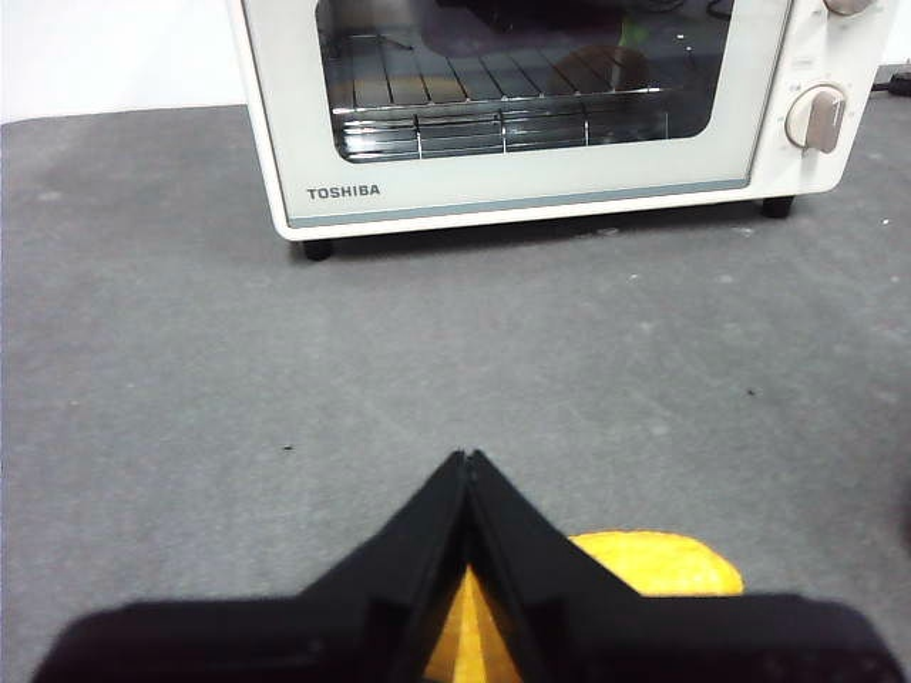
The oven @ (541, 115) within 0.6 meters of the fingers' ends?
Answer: Yes
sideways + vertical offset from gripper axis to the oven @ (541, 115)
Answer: Right by 0.043 meters / up by 0.063 meters
